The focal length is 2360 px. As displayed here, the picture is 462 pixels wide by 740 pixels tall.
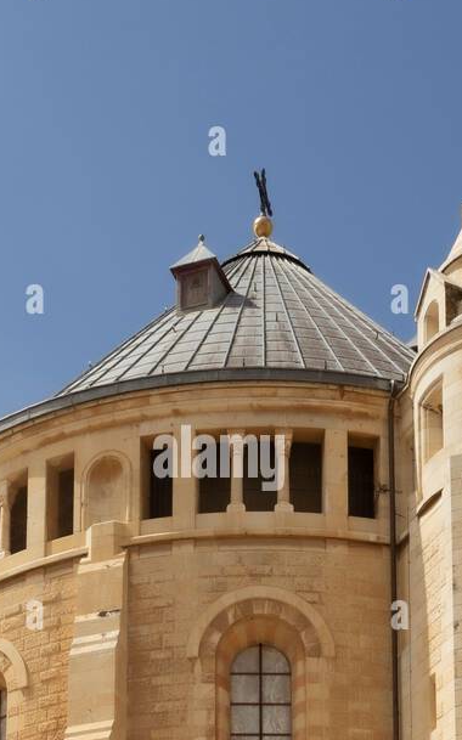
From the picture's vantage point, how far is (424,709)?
1655 inches

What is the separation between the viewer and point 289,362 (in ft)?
156

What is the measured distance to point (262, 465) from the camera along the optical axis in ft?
149

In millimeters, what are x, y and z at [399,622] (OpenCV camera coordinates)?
(3149, 4721, 43872)

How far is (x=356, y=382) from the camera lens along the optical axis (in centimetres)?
4596

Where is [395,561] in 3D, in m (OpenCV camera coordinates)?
(3.14, 3.66, 44.81)

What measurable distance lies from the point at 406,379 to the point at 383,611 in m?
4.75

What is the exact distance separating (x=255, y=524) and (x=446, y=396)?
4439 millimetres

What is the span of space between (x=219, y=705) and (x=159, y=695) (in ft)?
3.68

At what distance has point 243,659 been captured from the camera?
44343mm

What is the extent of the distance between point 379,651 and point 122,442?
6641 mm

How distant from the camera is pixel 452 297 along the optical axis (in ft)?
147

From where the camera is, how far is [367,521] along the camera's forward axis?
44983 millimetres

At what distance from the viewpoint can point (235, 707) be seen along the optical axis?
43.8 m

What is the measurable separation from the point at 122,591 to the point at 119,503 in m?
2.24

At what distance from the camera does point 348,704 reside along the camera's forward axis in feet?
142

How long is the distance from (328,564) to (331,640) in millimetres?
1571

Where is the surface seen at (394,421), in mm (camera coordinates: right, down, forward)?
(3181, 994, 45887)
